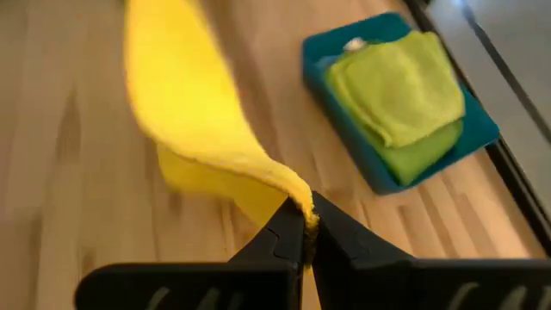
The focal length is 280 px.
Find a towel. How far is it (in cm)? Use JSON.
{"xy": [397, 77], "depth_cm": 37.8}
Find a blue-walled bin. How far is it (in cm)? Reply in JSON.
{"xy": [383, 28], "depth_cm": 43.7}
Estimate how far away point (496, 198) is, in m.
0.405
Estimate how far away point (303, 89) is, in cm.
44.6
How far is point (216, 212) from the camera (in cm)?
35.6
